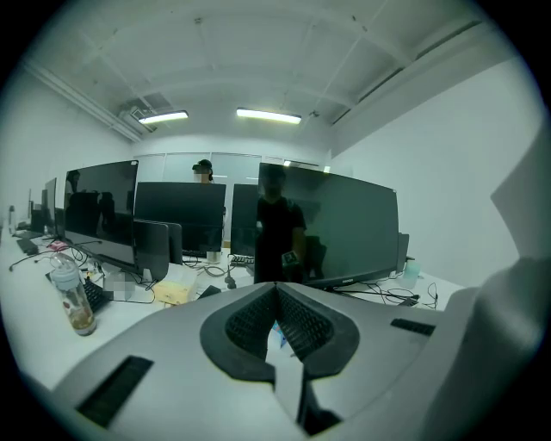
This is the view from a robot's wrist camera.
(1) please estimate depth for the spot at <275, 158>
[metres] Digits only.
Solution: 3.16
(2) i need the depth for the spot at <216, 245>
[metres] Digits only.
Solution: 0.70
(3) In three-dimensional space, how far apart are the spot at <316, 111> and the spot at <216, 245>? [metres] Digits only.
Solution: 2.88
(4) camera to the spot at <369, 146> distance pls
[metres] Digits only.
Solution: 2.01
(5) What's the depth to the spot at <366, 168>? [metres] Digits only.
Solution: 2.13
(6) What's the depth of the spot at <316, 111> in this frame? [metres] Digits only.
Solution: 2.08
